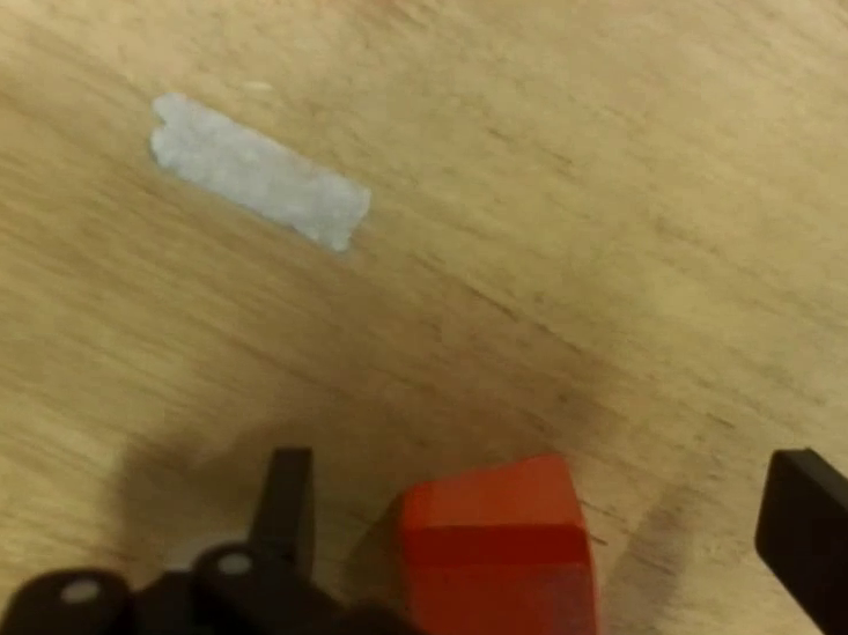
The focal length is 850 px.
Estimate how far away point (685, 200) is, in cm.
17.1
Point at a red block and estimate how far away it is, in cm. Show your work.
Pixel: (502, 596)
Edges: (402, 586), (590, 556)
Size in pixels = sqrt((590 - 402)^2 + (586 - 556)^2) = 190 px
True size ≈ 3.3 cm
Depth = focal length * true size / size in pixels = 850 * 3.3 / 190 = 14.8 cm
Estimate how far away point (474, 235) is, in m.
0.166
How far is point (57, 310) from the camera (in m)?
0.157
